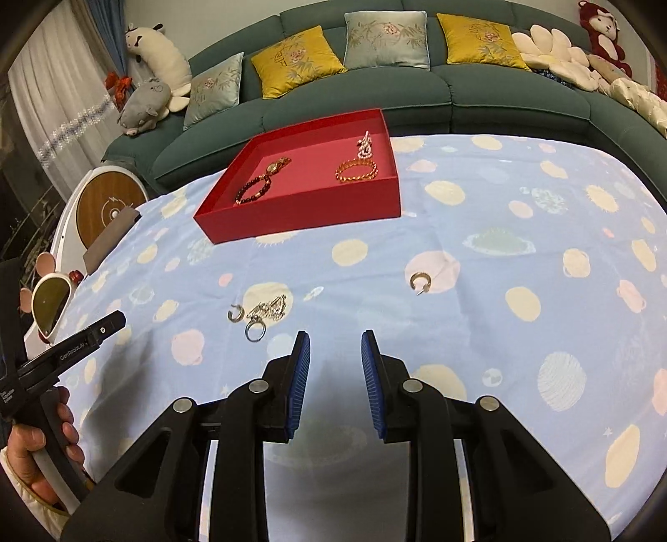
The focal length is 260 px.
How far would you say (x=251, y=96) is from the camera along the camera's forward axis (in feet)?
3.682

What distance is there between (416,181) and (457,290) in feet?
0.521

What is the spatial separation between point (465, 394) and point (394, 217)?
18.0 cm

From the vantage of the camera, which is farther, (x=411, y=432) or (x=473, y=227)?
(x=473, y=227)

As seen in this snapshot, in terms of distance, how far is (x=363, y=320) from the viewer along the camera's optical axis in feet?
0.635

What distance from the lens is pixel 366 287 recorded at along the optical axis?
0.212 meters

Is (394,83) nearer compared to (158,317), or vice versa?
(158,317)

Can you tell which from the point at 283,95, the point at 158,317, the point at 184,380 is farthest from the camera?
the point at 283,95

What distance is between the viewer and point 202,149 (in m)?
0.926

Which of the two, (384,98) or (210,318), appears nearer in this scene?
(210,318)

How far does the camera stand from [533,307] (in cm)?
15.5

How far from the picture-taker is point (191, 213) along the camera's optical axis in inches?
15.66

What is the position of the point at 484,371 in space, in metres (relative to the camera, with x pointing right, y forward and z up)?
(0.102, 0.142, -0.068)

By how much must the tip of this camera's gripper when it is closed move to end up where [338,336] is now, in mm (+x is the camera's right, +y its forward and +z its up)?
(2, 61, -13)

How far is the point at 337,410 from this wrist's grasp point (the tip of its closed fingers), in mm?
63

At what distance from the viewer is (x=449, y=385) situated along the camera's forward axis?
5.69 inches

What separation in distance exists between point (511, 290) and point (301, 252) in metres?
0.200

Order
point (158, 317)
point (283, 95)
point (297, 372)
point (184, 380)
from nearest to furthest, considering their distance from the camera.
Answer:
point (297, 372), point (184, 380), point (158, 317), point (283, 95)

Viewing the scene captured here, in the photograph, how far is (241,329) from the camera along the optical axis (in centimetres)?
21.7

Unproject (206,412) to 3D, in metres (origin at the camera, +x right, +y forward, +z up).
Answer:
(-0.042, 0.068, -0.047)

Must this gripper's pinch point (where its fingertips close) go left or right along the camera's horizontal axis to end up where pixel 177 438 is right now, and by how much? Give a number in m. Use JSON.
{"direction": "left", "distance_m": 0.044}

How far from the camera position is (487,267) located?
190mm

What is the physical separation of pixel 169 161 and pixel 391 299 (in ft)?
4.205

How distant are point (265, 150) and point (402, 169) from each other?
27.4 cm

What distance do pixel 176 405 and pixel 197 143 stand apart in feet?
3.934

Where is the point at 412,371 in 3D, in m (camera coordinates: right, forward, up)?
(0.053, 0.158, -0.068)

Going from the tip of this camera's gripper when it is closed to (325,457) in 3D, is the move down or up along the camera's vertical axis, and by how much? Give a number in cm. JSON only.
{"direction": "down", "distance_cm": 8.4}
